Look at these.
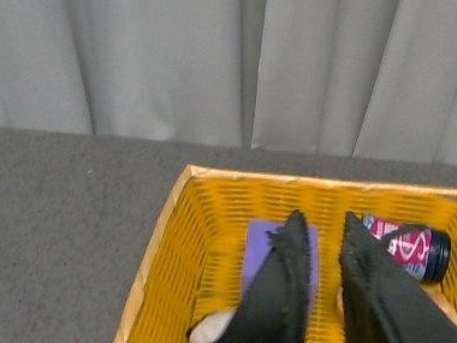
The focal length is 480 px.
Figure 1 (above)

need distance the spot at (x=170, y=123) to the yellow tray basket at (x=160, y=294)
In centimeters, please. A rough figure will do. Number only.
26
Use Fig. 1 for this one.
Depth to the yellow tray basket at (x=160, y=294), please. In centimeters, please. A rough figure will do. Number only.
39
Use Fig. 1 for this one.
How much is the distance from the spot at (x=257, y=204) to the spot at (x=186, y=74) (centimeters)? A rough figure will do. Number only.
18
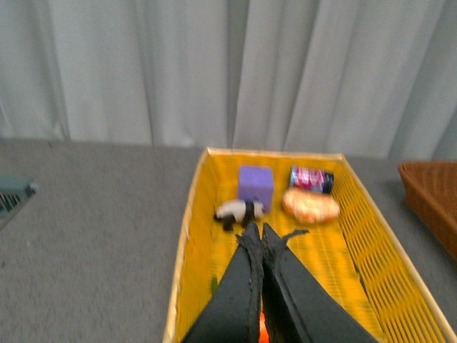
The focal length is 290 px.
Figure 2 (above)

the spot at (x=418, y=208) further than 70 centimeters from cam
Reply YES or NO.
NO.
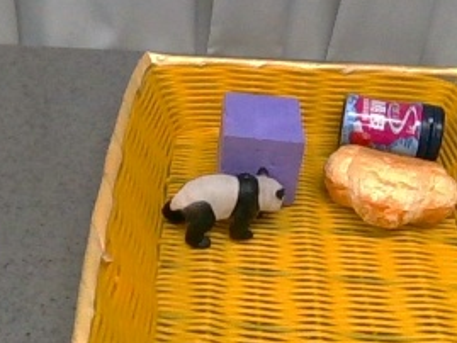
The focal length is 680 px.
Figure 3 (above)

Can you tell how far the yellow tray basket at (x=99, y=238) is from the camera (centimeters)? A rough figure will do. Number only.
39
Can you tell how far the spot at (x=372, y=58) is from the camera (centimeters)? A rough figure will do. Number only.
72
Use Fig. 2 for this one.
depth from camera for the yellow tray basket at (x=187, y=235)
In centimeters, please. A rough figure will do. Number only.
38
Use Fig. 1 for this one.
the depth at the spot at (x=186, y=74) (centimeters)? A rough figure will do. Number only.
55
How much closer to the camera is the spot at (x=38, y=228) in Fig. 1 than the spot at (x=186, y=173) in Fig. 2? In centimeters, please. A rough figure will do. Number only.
11
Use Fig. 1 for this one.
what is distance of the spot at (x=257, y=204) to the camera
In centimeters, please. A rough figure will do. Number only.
47
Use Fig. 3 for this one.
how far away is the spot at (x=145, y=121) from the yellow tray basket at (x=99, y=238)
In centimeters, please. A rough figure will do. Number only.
16
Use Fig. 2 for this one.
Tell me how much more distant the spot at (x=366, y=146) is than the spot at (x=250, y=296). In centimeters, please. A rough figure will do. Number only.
65
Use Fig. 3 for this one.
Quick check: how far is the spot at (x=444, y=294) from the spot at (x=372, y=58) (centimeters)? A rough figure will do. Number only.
32
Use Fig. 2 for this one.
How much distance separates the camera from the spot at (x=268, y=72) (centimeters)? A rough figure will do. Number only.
60
